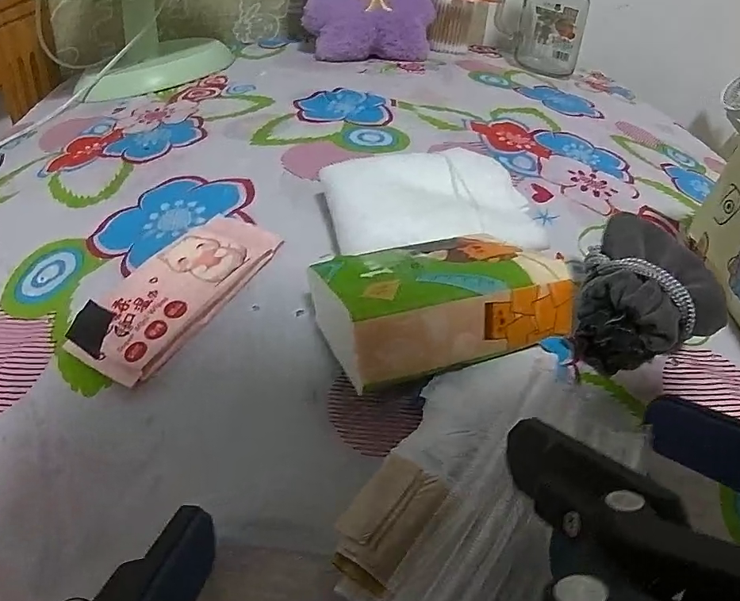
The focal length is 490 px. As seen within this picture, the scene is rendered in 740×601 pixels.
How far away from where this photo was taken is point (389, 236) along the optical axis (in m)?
0.182

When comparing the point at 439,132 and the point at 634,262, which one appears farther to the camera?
the point at 439,132

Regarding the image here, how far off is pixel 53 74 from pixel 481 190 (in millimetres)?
574

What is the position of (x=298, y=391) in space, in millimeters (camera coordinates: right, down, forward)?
(-23, 28, 151)

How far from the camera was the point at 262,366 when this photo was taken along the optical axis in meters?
0.157

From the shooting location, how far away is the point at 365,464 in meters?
0.132

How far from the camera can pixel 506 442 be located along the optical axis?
117mm

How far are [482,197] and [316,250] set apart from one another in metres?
0.075

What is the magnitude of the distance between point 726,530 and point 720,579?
0.347 feet

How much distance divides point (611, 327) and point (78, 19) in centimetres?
65.8

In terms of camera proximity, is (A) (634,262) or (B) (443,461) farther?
(A) (634,262)

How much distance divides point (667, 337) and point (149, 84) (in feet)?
1.461

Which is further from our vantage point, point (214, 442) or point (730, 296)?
point (730, 296)

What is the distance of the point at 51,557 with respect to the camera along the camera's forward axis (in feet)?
0.332

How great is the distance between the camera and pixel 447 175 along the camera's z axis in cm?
21.3

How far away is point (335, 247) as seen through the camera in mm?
208

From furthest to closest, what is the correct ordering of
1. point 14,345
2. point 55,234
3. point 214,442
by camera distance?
1. point 55,234
2. point 14,345
3. point 214,442

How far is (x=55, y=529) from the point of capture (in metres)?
0.108

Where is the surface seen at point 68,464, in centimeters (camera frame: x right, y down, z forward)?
(-9.4, 4.7, 12.4)

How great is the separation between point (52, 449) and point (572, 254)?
0.749 feet

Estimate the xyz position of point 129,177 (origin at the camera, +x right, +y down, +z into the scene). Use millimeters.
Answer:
(-140, -77, 259)

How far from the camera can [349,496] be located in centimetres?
12.4

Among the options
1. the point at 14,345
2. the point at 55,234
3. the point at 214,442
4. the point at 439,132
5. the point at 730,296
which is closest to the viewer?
the point at 214,442
